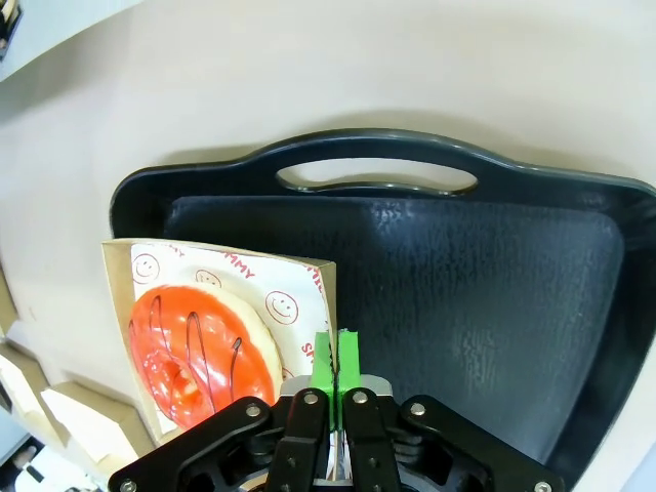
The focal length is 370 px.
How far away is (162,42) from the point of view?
0.530ft

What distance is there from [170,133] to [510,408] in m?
0.246

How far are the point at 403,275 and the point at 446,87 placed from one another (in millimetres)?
88

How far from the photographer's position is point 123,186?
0.169 m

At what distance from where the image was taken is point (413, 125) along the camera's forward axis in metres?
0.151

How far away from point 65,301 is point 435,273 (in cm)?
29.8

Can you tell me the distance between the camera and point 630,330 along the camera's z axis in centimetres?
13.8

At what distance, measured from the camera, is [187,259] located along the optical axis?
0.537ft

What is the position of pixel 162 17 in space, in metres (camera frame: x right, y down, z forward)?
(-0.091, -0.126, 0.156)

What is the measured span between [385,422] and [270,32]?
0.539 feet

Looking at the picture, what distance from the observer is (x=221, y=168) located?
154 mm

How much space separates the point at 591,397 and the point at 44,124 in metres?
0.400

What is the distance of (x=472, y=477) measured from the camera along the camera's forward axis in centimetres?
7.6

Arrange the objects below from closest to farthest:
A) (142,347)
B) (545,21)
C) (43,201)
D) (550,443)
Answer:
(545,21) → (142,347) → (550,443) → (43,201)

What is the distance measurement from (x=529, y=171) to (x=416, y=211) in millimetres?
54

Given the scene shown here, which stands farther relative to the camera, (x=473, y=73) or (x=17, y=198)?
(x=17, y=198)

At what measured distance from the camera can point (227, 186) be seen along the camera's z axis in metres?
0.172

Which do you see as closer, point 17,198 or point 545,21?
point 545,21

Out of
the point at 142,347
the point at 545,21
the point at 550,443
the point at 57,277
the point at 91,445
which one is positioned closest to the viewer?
the point at 545,21

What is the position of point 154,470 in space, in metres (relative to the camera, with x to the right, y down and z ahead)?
(-0.043, 0.052, 0.071)

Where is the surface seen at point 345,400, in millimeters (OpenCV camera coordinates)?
(4, 42, 103)

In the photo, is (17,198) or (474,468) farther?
(17,198)

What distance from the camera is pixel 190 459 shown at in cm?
7.7
